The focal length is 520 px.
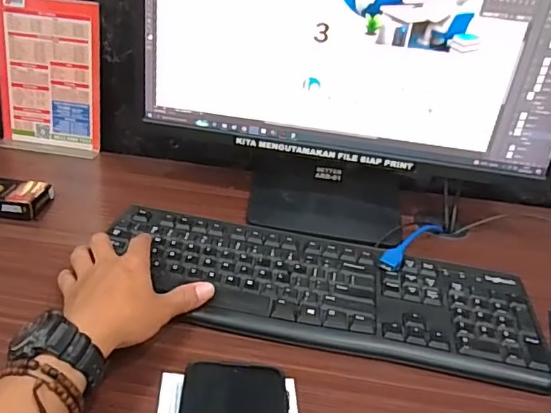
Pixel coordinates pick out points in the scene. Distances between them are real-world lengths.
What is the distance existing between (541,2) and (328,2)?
21.1 cm

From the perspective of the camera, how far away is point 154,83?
2.064ft

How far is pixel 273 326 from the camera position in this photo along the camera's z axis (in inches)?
18.76

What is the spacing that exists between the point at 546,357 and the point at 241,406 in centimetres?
27.4

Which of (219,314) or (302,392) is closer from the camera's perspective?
(302,392)

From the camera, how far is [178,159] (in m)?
0.79

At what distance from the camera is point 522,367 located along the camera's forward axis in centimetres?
46.5

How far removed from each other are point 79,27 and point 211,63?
228 mm

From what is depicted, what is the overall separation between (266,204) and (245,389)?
0.30 meters

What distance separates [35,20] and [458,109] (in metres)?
0.57

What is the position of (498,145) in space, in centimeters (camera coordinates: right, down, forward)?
(25.2, -7.0, 61.3)

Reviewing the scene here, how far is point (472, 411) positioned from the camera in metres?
0.43

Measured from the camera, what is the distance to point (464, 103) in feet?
1.96

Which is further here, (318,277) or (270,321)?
(318,277)

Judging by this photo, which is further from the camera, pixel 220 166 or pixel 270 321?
pixel 220 166

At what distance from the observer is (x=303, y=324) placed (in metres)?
0.48

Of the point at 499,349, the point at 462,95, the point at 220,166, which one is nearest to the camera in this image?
the point at 499,349

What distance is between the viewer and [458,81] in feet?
1.93

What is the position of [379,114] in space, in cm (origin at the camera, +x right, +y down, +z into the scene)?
(12.0, -10.7, 61.3)

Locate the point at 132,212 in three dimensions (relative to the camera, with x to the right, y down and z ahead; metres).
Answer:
(-0.167, 0.007, 0.598)

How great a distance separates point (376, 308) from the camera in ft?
1.65

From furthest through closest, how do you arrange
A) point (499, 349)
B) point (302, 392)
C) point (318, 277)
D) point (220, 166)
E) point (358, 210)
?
point (220, 166) > point (358, 210) > point (318, 277) > point (499, 349) > point (302, 392)

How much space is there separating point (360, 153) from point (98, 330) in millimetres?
384
